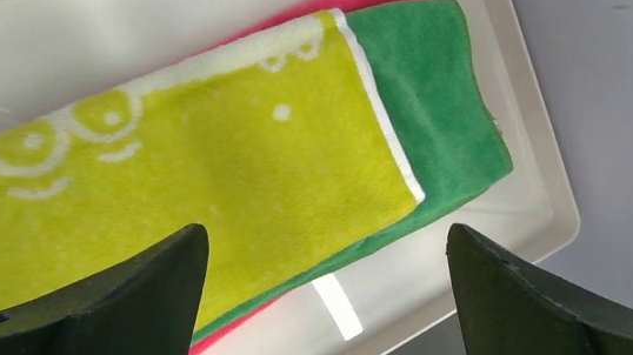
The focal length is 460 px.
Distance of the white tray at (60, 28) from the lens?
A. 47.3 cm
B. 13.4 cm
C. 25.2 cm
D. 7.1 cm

C.

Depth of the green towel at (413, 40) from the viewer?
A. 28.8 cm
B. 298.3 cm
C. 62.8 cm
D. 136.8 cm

A.

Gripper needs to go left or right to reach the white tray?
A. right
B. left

B.

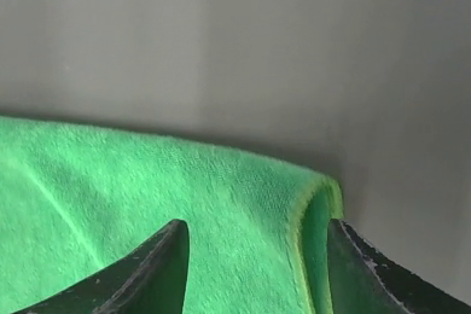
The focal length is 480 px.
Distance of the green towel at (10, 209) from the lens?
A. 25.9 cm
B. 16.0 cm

A.

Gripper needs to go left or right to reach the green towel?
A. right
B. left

B.

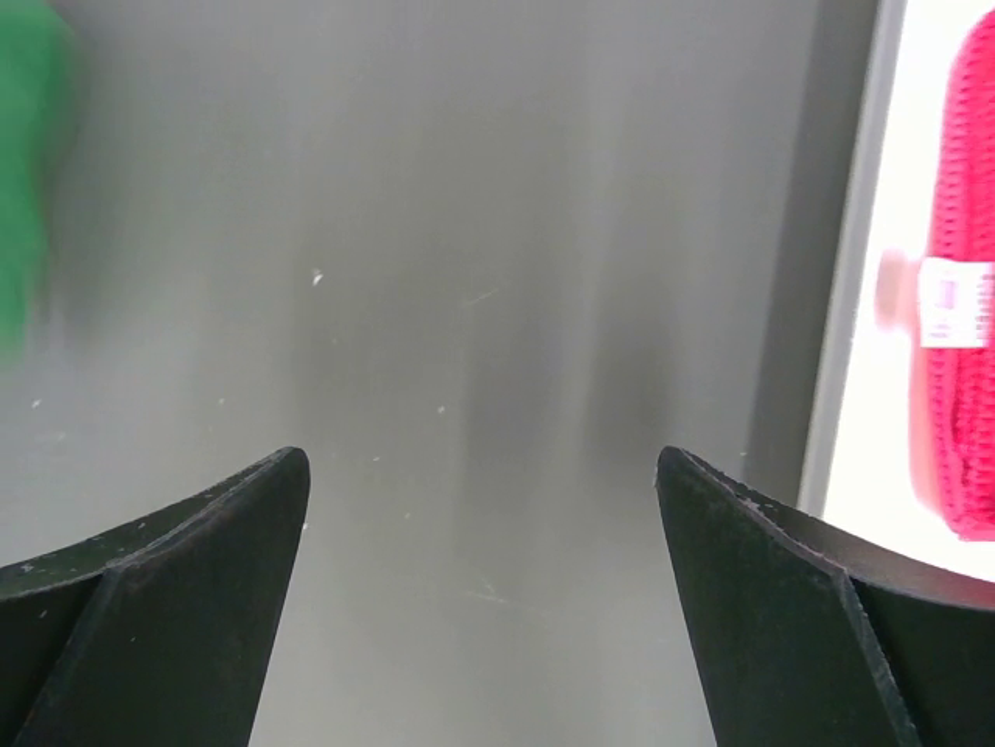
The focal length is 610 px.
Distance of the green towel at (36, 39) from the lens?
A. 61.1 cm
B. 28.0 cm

B.

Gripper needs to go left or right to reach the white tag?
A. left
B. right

B.

